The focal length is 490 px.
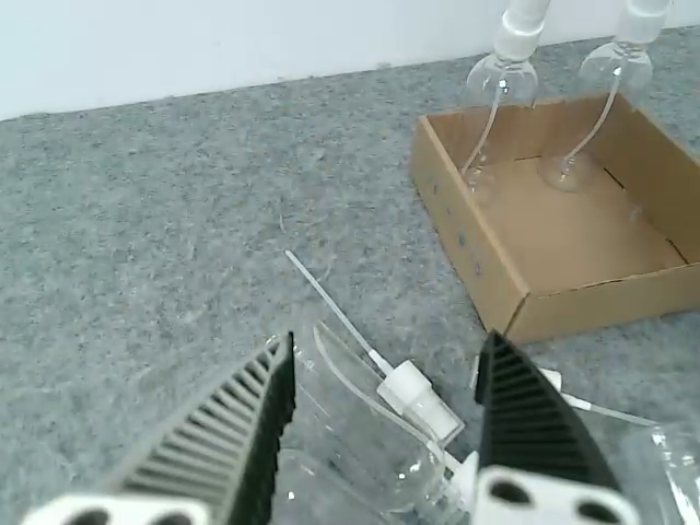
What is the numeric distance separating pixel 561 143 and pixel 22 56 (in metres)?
0.442

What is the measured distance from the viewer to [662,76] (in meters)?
0.497

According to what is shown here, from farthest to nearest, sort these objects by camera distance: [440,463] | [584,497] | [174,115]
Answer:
[174,115] > [440,463] > [584,497]

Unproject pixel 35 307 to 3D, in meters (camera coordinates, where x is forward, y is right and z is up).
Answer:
(0.311, -0.197, -0.025)

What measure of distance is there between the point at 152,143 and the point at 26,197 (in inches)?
3.91

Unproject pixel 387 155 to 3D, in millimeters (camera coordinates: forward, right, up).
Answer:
(406, 31, 92)

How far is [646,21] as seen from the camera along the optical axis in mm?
321

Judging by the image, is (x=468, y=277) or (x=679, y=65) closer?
(x=468, y=277)

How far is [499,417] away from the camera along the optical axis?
0.096 metres

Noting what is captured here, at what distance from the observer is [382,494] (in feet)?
0.816

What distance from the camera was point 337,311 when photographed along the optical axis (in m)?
0.316

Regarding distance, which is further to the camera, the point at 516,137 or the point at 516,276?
the point at 516,137

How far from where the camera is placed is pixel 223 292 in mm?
323

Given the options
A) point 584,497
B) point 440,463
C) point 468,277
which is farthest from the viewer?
point 468,277

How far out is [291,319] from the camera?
31.1cm

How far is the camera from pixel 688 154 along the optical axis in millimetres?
345

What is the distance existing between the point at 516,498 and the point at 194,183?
1.144 feet

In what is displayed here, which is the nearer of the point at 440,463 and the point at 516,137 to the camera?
the point at 440,463

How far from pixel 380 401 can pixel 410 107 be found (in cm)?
28.0

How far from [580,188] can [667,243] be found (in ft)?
0.246

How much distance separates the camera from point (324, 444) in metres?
0.264

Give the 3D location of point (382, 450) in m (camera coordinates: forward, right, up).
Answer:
(0.261, 0.017, -0.096)

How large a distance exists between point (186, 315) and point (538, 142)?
305 millimetres
